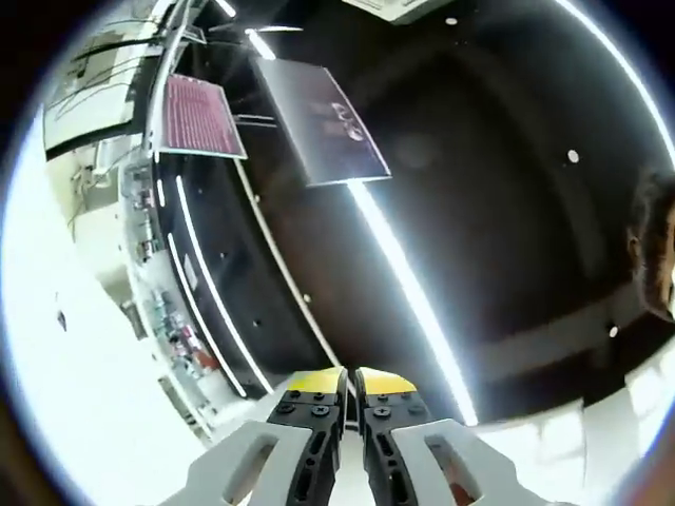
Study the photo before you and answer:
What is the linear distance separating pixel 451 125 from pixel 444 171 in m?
0.315

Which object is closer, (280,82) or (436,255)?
(280,82)

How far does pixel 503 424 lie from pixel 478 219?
2.188 meters

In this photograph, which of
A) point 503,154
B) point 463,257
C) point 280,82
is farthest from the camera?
point 463,257

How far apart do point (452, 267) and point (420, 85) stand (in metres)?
1.269

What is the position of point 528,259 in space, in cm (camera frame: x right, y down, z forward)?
(117.3, -3.3, 109.6)

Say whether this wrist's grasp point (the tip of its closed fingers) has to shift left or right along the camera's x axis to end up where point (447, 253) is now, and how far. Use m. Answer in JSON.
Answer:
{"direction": "right", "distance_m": 0.668}

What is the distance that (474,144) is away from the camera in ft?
3.499

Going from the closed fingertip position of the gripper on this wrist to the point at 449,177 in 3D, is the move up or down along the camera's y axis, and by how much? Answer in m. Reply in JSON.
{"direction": "up", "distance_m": 0.596}

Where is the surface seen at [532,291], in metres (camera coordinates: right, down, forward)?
(1.251, 0.180, 1.126)

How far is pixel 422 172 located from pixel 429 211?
0.261 meters

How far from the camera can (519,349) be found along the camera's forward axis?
1282 millimetres

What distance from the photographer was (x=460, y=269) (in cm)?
137.0

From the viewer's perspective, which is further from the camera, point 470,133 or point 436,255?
point 436,255

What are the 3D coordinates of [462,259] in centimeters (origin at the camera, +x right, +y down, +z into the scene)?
(76.1, -3.3, 134.5)

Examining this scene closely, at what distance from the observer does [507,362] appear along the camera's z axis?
53.62 inches

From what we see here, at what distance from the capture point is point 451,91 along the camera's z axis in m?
0.987

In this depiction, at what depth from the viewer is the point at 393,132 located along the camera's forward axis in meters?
1.288

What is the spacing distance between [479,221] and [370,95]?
3.784 feet

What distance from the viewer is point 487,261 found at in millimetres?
1255

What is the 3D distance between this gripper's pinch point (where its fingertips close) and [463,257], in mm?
1436

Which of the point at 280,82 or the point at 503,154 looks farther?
the point at 503,154

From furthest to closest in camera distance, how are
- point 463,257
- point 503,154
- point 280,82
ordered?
1. point 463,257
2. point 503,154
3. point 280,82

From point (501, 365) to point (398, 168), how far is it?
1.756 metres

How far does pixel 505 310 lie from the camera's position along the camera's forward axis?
1263 mm

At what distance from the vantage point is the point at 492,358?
142.6 cm

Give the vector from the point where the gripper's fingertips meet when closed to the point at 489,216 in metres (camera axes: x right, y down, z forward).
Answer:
(0.888, -0.351, 1.042)
